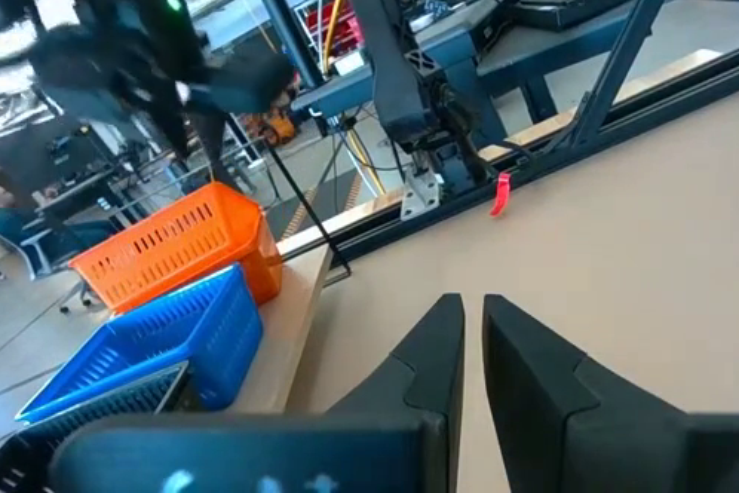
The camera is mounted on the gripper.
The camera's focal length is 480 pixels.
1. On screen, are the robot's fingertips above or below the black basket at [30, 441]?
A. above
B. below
A. above
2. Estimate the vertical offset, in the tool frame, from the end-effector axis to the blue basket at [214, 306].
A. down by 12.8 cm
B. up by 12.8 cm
A. down by 12.8 cm
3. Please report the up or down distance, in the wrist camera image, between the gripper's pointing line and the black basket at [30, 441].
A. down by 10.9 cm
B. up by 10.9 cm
A. down by 10.9 cm
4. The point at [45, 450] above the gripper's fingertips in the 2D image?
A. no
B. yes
A. no
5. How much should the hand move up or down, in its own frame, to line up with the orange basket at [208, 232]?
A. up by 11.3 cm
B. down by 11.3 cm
B. down by 11.3 cm
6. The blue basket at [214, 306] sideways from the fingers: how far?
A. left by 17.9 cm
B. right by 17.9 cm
A. left by 17.9 cm
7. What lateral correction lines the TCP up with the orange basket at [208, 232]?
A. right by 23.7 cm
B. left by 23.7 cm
B. left by 23.7 cm
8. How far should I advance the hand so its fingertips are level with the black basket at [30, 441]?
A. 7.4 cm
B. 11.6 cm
A. 7.4 cm
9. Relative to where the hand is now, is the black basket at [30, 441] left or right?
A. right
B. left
B. left
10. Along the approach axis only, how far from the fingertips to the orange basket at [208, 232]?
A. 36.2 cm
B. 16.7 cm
A. 36.2 cm
